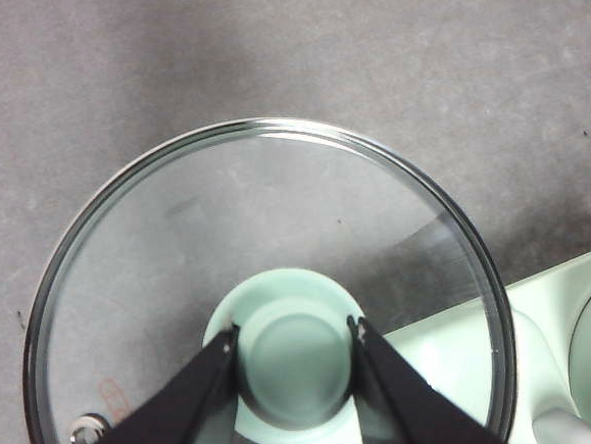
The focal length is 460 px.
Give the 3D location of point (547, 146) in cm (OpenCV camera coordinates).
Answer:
(20.7, -6.2, 38.3)

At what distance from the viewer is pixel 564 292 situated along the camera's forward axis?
0.301m

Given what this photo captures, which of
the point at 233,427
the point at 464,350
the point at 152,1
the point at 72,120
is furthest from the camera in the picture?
the point at 152,1

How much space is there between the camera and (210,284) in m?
0.336

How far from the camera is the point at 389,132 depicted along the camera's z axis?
14.69 inches

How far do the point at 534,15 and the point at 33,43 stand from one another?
0.416m

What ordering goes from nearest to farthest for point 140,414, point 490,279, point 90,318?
point 140,414, point 490,279, point 90,318

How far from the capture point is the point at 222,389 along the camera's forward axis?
97mm

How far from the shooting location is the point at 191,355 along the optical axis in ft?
1.068

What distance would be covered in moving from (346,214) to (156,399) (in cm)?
28.2

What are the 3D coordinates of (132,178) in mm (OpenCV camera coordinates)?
(-57, -15, 162)

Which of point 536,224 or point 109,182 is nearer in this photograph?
point 109,182

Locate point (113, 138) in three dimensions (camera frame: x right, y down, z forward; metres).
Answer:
(-0.137, -0.063, 0.351)

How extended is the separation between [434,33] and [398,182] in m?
0.283

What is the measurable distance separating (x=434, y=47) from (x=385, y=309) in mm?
224

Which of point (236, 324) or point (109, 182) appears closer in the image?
point (236, 324)

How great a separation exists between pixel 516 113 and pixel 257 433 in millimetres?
367

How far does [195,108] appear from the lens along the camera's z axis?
0.362 m

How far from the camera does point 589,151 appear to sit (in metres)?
0.385

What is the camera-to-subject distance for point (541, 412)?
248mm

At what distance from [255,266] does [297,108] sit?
0.131 metres

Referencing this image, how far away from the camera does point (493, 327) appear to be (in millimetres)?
153
